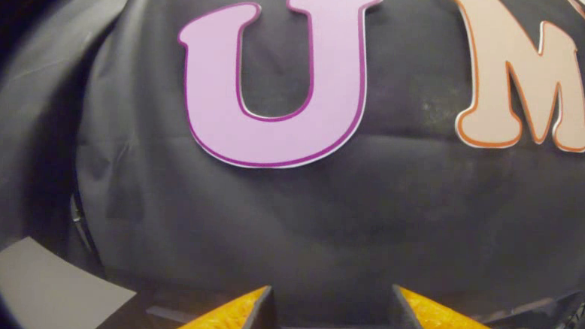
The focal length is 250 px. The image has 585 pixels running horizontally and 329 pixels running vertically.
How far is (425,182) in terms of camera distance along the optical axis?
10.06 inches

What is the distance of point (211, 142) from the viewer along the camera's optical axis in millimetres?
302

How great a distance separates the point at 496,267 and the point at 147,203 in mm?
549

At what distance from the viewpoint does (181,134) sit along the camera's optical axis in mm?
314

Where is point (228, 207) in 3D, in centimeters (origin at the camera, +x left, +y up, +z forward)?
(8.5, -6.2, 31.1)

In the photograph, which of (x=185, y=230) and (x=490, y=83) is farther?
(x=185, y=230)

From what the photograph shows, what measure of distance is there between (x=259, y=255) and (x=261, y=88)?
0.24 metres

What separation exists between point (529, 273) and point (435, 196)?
0.877 ft

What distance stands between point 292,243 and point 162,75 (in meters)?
0.34

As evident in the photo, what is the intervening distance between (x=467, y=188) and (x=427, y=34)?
231mm

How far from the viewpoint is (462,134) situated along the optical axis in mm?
239

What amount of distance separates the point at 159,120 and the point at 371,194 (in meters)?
0.31

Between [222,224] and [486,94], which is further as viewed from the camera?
[222,224]

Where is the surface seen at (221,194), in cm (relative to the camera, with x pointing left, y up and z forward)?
(9.4, -4.2, 31.1)

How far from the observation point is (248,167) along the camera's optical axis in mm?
298

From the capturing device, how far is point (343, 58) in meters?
0.26

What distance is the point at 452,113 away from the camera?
0.24m

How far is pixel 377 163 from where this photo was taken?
26.6 centimetres

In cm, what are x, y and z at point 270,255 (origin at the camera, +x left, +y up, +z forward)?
(3.3, -13.6, 30.6)

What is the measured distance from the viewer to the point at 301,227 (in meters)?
0.29

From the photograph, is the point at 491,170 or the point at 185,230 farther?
the point at 185,230
